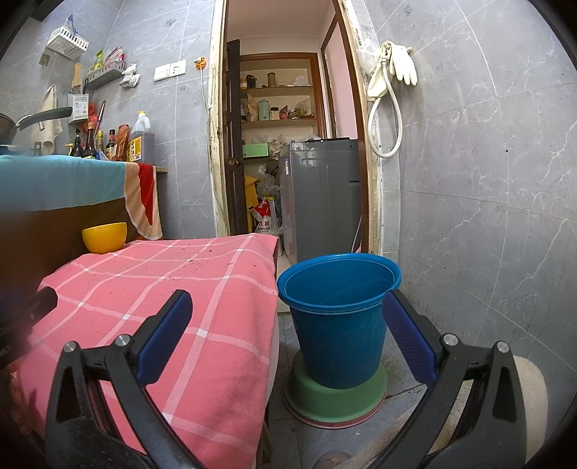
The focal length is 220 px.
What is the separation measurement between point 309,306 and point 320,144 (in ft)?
3.649

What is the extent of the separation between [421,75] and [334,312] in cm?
89.1

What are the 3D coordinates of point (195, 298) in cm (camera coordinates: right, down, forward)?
(-10.4, 8.1, 23.8)

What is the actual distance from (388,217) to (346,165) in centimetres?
48.3

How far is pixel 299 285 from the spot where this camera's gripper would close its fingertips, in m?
0.423

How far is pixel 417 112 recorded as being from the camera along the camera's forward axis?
68.7 centimetres

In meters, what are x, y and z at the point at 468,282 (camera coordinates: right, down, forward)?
(0.594, 0.169, 0.515)

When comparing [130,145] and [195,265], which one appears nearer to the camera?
[195,265]

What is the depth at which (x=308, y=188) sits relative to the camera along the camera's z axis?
4.234 feet

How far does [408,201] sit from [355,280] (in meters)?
0.551

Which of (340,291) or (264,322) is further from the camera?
(340,291)

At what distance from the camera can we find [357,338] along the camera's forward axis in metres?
0.363

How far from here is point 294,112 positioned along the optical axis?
80.65 inches

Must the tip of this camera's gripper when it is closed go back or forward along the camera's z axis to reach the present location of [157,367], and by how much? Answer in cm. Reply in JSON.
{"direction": "back", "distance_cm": 6.7}

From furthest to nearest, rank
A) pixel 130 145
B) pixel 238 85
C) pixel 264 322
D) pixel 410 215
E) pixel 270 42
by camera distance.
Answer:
1. pixel 270 42
2. pixel 238 85
3. pixel 410 215
4. pixel 130 145
5. pixel 264 322

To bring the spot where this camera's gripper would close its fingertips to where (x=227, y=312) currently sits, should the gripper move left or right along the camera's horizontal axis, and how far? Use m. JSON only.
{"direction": "left", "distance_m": 0.064}

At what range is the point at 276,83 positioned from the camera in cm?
194.4

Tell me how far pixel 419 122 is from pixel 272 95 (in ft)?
5.907

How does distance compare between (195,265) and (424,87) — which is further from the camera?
(424,87)

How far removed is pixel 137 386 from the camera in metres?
0.041

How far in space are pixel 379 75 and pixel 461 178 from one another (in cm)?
54.3

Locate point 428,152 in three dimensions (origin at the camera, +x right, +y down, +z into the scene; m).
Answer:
(0.550, -0.297, 0.679)

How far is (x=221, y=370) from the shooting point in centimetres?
15.9

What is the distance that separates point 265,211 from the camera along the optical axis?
6.014ft

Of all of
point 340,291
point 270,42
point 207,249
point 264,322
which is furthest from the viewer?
point 270,42

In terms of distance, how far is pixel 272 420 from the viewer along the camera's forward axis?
0.466m

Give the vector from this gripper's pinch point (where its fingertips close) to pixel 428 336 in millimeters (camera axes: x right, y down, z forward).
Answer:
(53, 4, -66)
